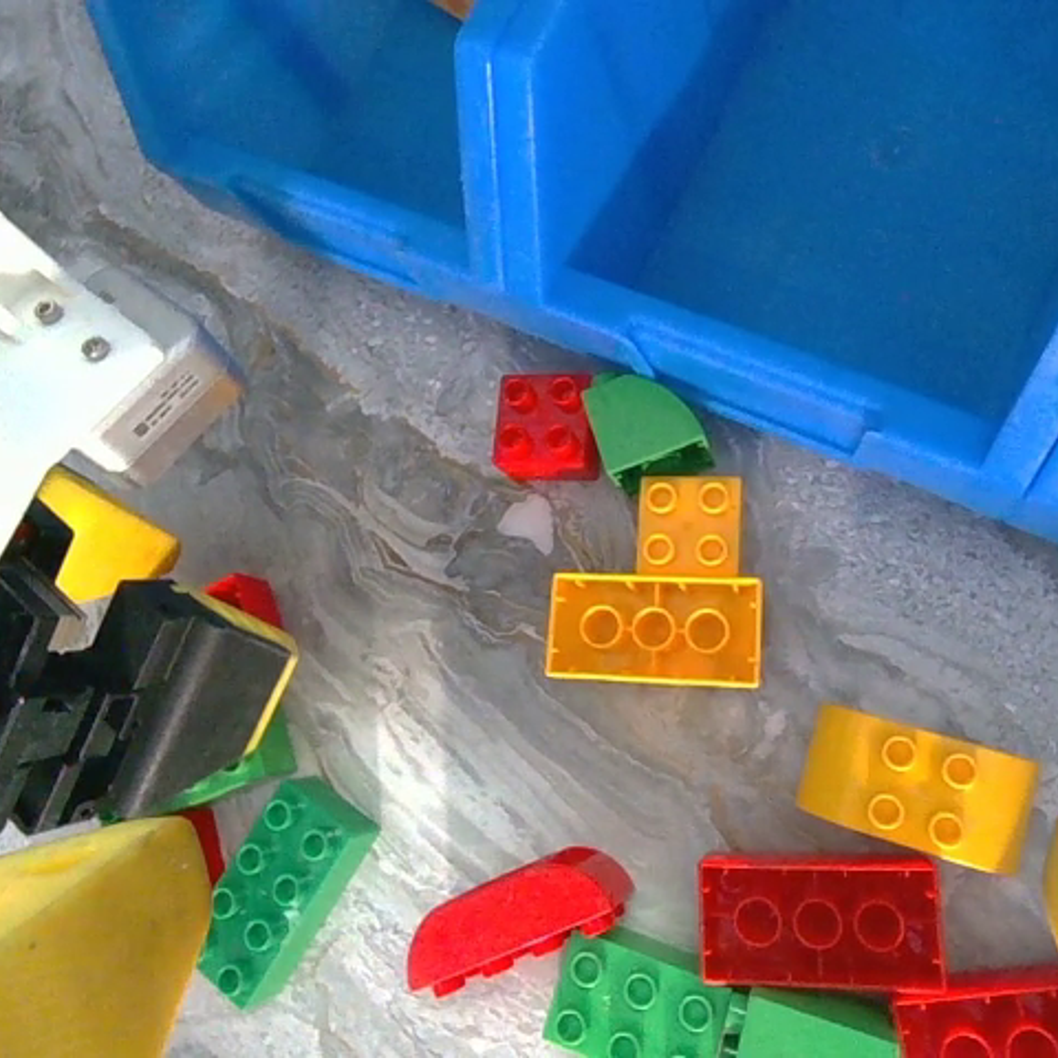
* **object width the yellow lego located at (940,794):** 3.1 centimeters
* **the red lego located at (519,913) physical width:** 2.2 centimeters
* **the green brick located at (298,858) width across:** 3.4 centimeters
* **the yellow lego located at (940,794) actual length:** 6.0 centimeters
